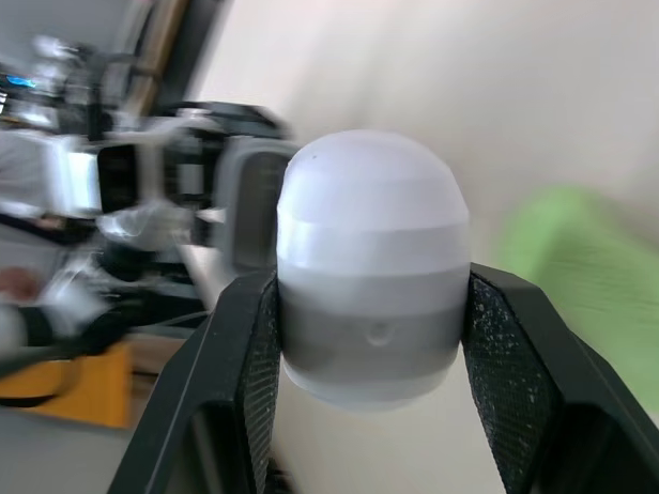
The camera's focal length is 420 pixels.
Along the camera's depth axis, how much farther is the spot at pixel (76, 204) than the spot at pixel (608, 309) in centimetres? 11.5 centimeters
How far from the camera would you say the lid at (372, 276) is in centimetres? 7.9 centimeters
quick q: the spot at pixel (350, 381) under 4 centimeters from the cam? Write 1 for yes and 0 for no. 0
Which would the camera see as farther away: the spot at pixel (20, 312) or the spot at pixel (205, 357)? The spot at pixel (20, 312)
